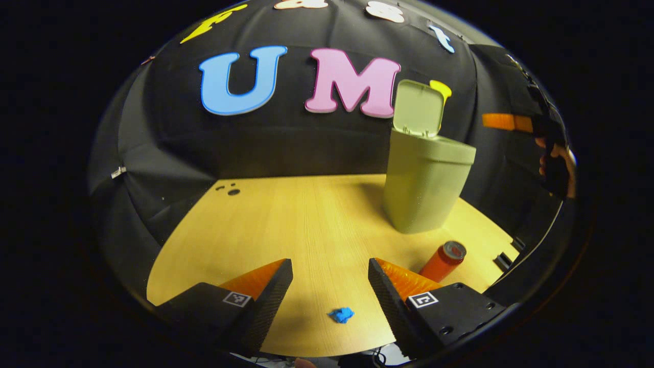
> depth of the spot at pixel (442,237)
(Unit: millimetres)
364
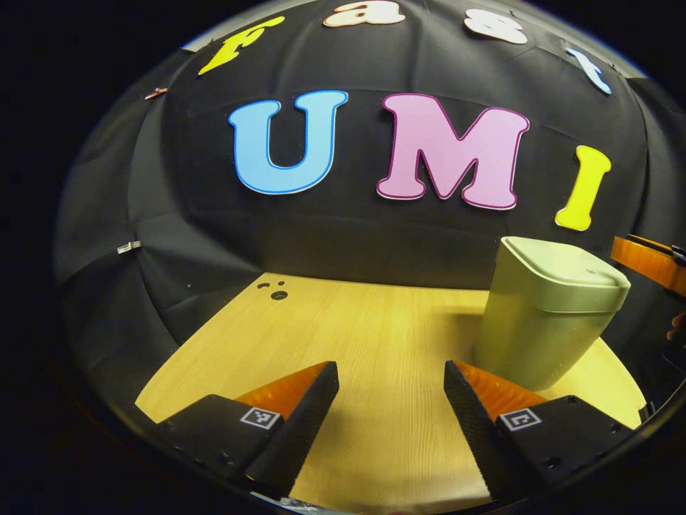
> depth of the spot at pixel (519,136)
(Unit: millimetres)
346
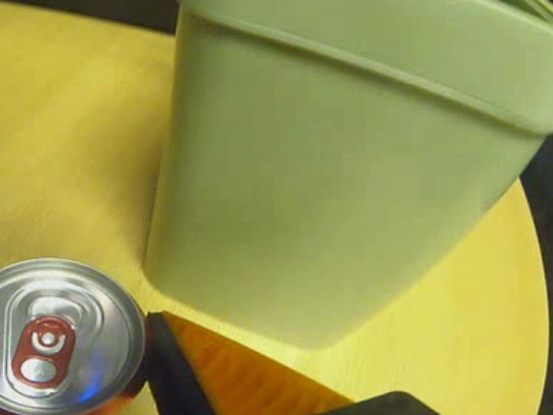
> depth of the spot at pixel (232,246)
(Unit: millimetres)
292
